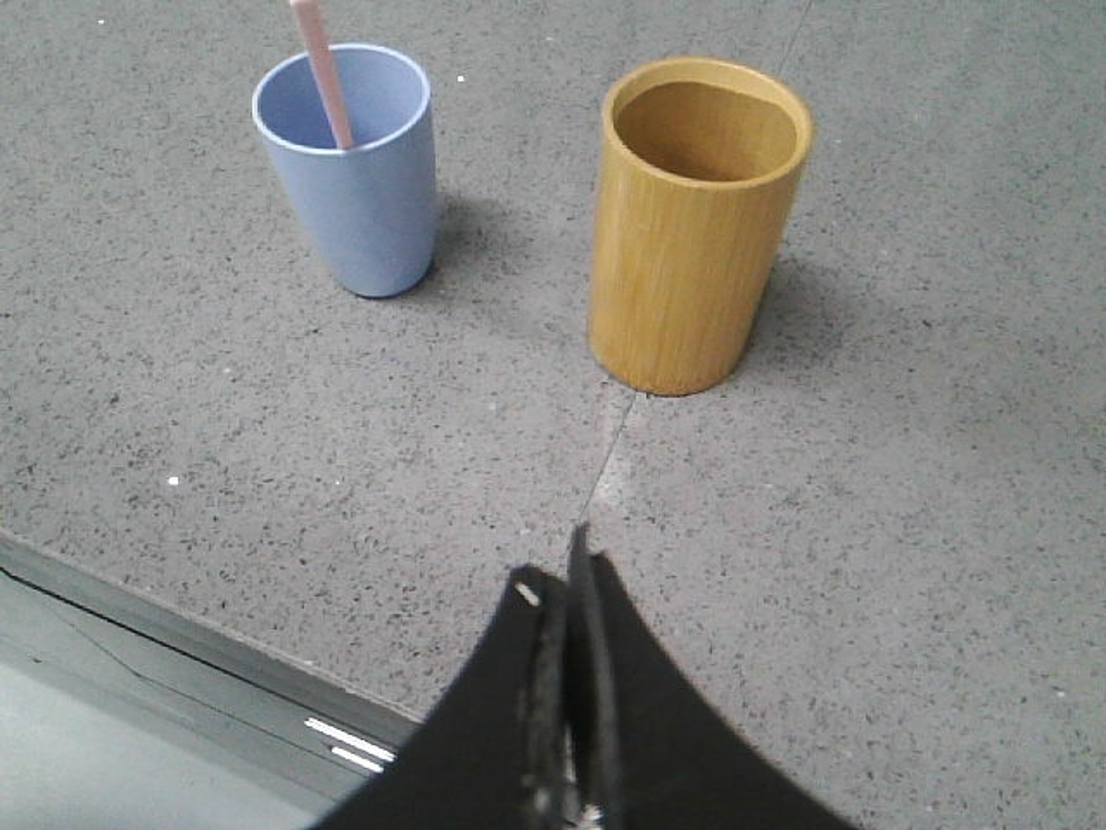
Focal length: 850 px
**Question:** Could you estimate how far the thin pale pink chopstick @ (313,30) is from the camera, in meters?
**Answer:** 0.270 m

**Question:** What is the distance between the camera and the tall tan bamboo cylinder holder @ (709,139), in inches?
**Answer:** 14.8 in

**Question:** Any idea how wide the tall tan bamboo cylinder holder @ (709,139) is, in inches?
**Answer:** 3.0 in

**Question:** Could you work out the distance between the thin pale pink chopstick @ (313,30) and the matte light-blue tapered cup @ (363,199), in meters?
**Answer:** 0.114 m

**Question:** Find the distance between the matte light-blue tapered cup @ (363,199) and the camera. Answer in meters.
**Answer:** 0.381 m

